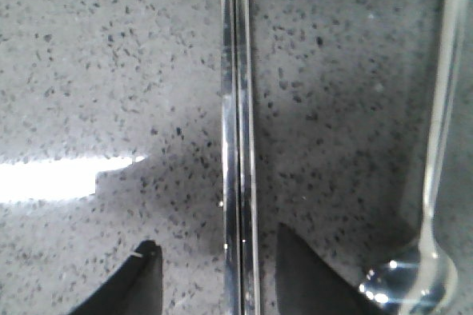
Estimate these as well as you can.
The horizontal offset in the image from the tool tip to the spoon near [413, 285] is 7cm to the right.
Looking down the gripper's axis, the fingertips are behind the spoon near [413, 285] by 3cm.
